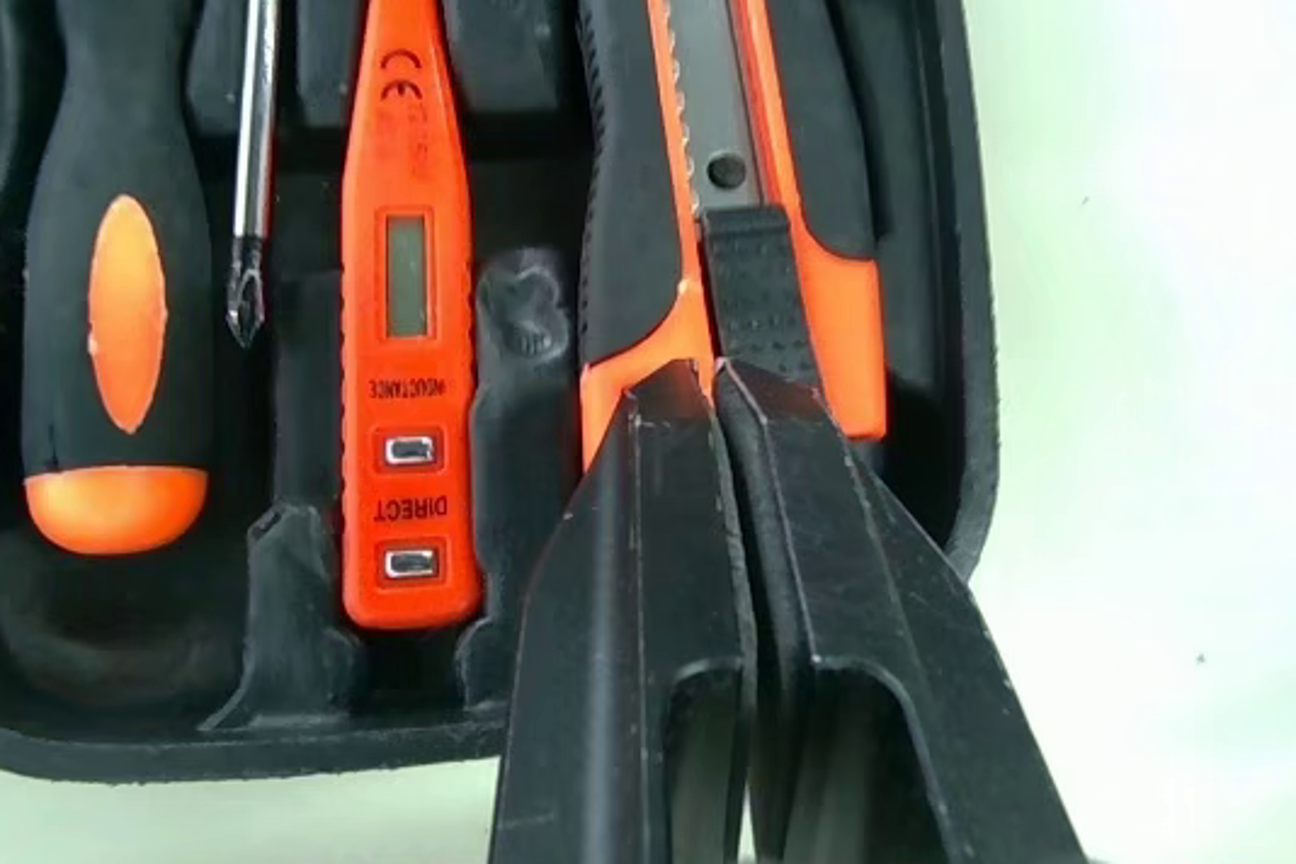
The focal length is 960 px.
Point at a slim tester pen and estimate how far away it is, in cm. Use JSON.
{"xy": [404, 270], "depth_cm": 12.8}
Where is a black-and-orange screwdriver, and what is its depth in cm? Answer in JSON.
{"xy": [115, 280], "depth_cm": 12.2}
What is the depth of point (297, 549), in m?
0.12
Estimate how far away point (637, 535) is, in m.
0.07
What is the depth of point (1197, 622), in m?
0.14
